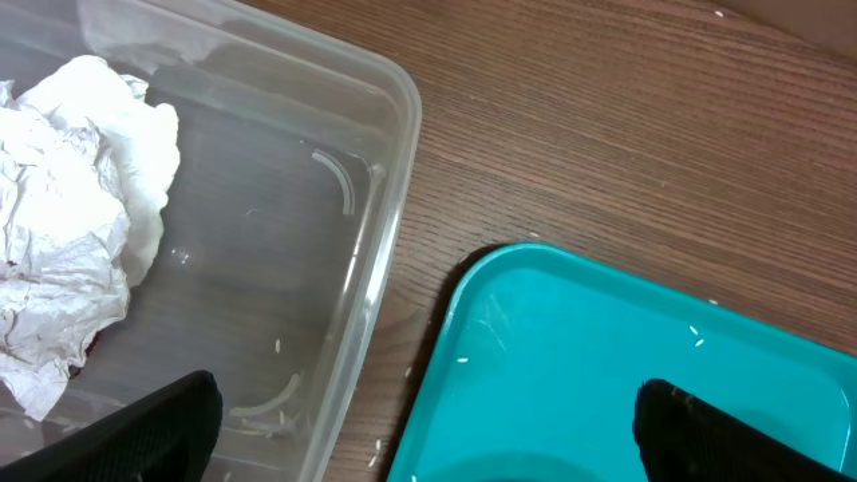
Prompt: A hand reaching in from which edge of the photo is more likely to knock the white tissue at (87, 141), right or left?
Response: Left.

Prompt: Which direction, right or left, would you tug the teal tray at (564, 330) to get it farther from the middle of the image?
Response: Right.

